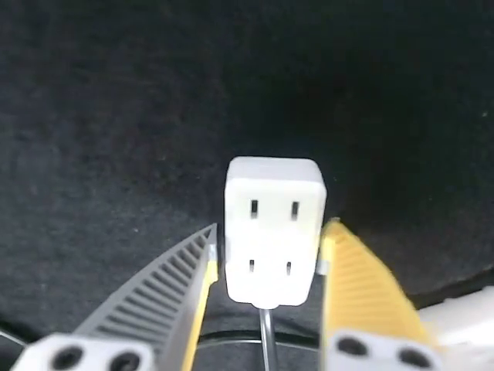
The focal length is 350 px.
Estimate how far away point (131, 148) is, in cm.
12.0
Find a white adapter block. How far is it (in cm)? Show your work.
Location: (275, 196)
Edge pixels: (224, 231), (318, 235)
Size in pixels = sqrt((318 - 224)^2 + (235 - 231)^2) = 94 px
Physical size: about 2.9 cm
Depth = focal length * physical size / size in pixels = 350 * 2.9 / 94 = 10.8 cm
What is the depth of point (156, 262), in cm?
10.1
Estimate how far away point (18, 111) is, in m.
0.116
